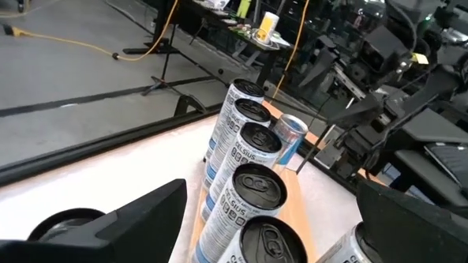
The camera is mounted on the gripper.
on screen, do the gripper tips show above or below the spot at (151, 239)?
Above

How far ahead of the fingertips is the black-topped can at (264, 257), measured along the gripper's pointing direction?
0.047 meters

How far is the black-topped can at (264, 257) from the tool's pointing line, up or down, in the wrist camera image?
Down: 0.083 meters

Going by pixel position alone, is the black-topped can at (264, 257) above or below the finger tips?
Below

